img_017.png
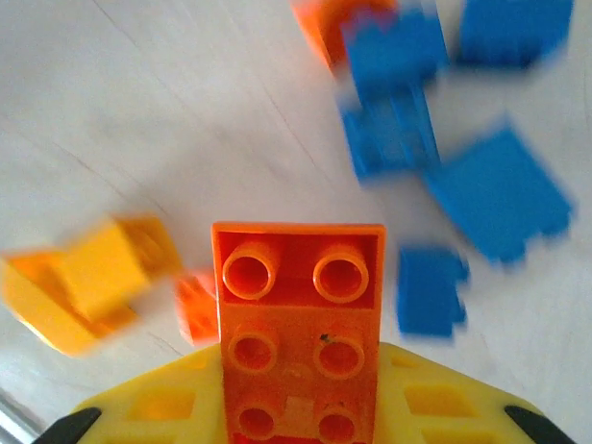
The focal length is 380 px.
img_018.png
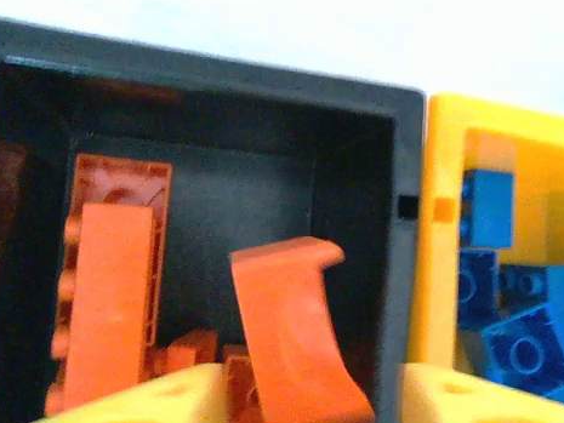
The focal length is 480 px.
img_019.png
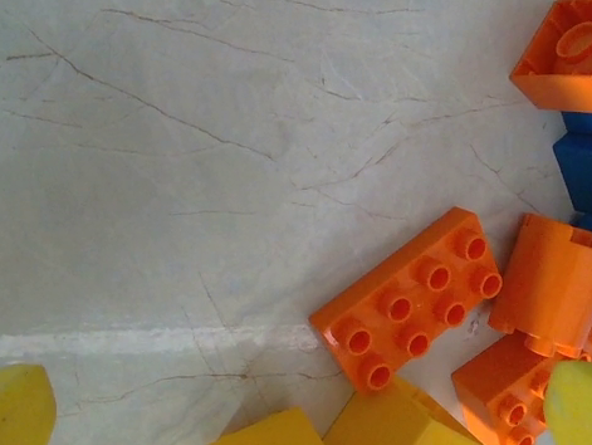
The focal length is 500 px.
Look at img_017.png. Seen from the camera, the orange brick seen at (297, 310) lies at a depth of 0.070 m.
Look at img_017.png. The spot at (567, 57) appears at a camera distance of 0.144 m.
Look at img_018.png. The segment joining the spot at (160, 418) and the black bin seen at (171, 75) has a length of 0.083 m.
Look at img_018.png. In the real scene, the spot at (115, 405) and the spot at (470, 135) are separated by 0.120 m, point to point.
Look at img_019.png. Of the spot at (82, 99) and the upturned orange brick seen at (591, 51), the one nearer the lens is the spot at (82, 99).
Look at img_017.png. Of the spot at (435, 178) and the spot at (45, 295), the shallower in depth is the spot at (435, 178).
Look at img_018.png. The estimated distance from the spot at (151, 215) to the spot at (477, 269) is 0.133 m.
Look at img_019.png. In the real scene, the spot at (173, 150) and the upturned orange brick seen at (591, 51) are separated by 0.126 m, point to point.
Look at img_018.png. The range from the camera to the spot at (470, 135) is 0.143 m.
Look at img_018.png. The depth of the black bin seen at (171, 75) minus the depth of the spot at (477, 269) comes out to -0.073 m.
